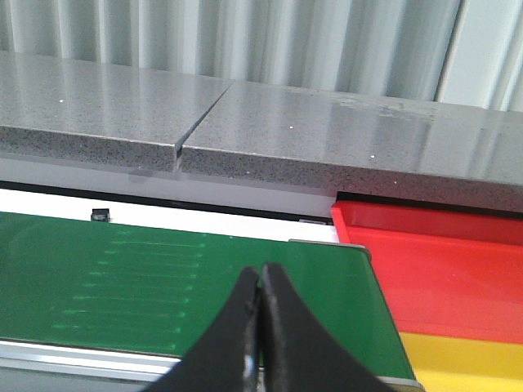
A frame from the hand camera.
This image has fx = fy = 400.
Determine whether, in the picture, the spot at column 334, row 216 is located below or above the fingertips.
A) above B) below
A)
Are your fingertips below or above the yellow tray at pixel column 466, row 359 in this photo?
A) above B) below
A)
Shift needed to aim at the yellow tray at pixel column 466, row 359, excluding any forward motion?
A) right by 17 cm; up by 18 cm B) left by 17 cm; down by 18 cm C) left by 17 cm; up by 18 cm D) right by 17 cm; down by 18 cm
D)
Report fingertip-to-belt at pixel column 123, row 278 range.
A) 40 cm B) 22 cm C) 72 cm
B)
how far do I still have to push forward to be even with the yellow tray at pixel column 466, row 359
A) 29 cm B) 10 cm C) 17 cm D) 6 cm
C)
